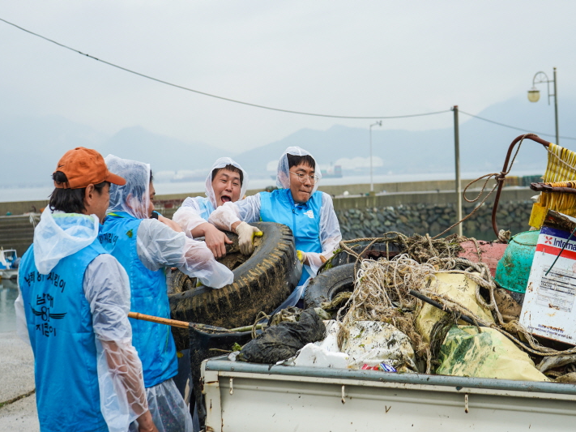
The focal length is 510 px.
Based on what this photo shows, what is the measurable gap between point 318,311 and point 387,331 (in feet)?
1.68

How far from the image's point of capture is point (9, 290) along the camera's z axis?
1627cm

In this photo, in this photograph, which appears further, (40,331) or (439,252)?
(439,252)

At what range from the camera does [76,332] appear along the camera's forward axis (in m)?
2.08

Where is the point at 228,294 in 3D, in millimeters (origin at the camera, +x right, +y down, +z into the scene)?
(-341, 453, 2968)

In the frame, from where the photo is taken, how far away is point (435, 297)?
2536 millimetres

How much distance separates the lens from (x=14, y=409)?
15.7 feet

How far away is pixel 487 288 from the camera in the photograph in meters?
2.67

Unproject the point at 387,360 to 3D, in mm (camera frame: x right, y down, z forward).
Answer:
(427, 617, 2193)

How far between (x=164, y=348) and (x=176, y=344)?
1.48 feet

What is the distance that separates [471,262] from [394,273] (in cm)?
46

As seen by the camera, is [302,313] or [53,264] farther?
[302,313]

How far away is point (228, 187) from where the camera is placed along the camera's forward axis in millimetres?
4152

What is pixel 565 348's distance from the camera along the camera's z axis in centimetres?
236

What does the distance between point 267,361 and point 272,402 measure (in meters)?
0.17

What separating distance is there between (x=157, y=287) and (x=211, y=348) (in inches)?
16.1

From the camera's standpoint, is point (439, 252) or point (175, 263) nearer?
point (175, 263)

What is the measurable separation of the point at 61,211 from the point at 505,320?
2.18 meters

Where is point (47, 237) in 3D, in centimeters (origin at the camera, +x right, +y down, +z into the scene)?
(-96, 9, 208)

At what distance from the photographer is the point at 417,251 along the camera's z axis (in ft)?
10.8

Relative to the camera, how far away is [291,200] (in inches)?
159

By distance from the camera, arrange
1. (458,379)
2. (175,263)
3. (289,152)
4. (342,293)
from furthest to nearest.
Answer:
(289,152)
(342,293)
(175,263)
(458,379)

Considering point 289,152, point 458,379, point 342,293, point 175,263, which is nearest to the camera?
point 458,379
